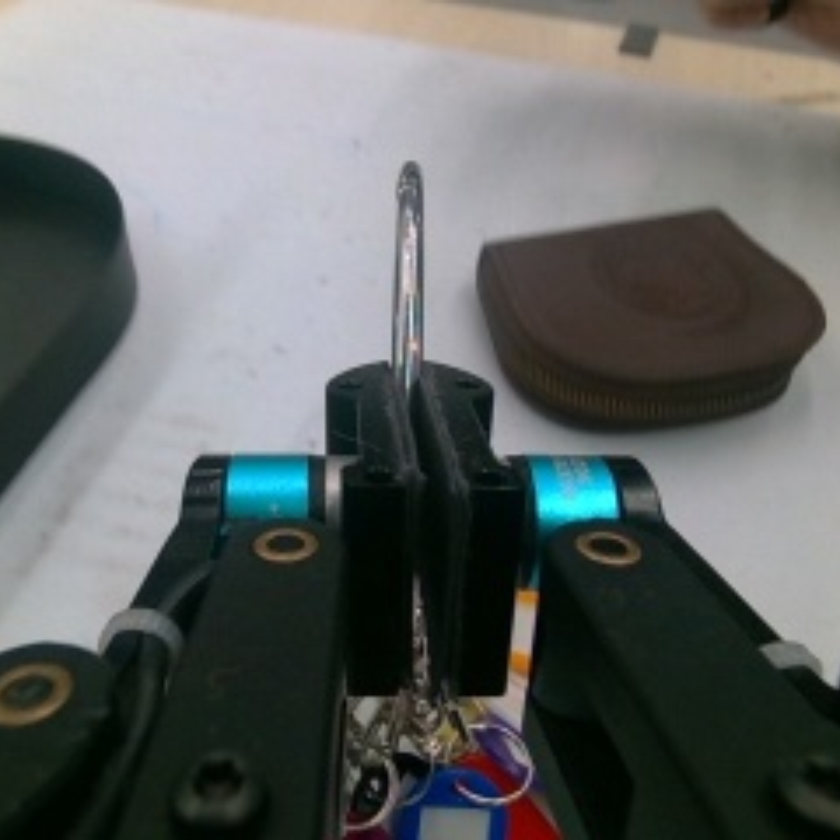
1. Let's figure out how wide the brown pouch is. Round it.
around 11 cm
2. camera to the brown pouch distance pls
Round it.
around 25 cm
